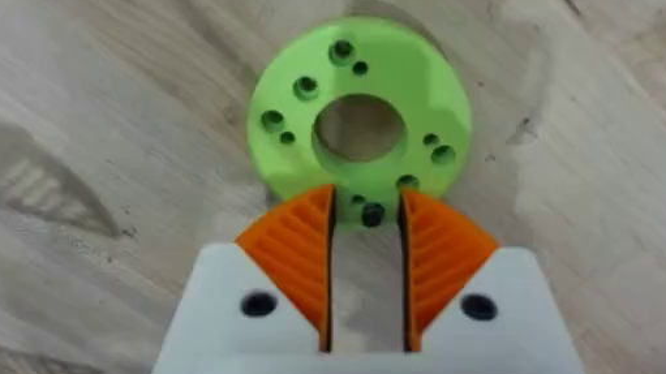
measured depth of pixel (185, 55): 7.6 inches
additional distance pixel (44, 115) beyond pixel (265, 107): 1.1 inches
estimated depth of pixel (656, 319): 9.9 inches
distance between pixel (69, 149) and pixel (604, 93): 9.1 inches
